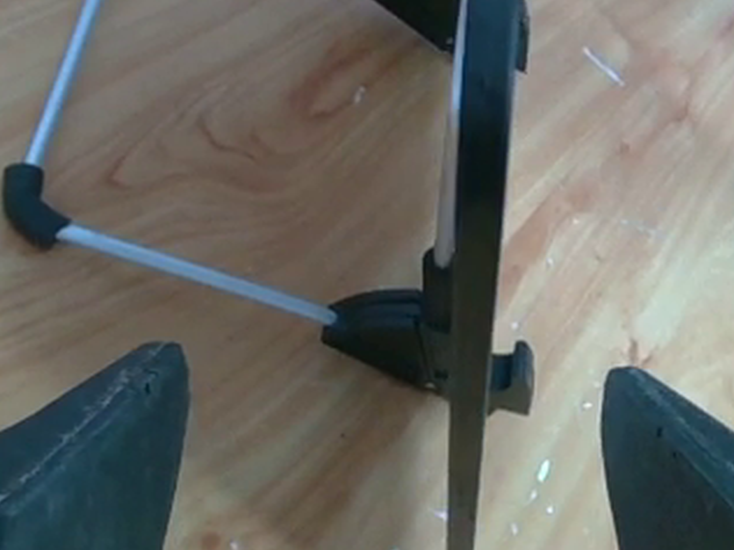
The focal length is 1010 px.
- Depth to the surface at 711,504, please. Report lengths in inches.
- Somewhere near 3.7 in.
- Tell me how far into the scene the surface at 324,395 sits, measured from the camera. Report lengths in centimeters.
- It's about 30.7 cm away.
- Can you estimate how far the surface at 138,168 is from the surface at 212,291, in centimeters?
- They're about 4.5 cm apart.
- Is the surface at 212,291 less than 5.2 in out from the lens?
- nope
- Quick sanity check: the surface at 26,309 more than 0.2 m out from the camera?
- yep
